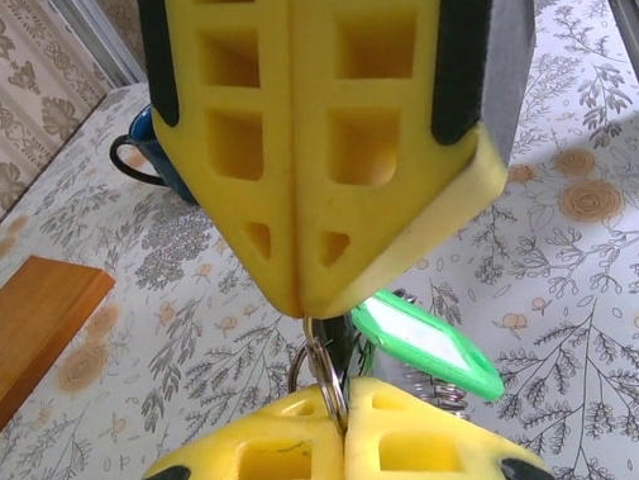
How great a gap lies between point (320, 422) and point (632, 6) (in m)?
0.553

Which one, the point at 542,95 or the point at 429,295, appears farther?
the point at 542,95

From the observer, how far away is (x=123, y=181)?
58.1 centimetres

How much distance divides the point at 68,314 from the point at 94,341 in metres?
0.035

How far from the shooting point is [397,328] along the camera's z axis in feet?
0.330

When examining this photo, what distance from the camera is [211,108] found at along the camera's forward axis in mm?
73

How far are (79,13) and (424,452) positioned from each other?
851 mm

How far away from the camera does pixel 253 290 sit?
0.387 metres

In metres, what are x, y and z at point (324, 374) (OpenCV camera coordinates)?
(0.001, 0.023, 0.086)

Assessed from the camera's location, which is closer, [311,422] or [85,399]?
[311,422]

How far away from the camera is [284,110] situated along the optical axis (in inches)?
2.63

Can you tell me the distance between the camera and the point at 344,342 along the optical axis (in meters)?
0.089

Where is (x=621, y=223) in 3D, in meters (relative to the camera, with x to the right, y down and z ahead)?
(0.193, -0.010, 0.306)

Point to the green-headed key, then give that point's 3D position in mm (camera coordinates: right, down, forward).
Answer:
[427, 347], at (22, 22, 103)

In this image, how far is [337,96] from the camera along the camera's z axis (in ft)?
0.208

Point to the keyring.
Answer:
(327, 367)

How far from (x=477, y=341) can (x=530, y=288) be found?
49mm

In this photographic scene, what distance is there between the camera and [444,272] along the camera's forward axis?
1.090ft

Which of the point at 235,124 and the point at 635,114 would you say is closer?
the point at 235,124
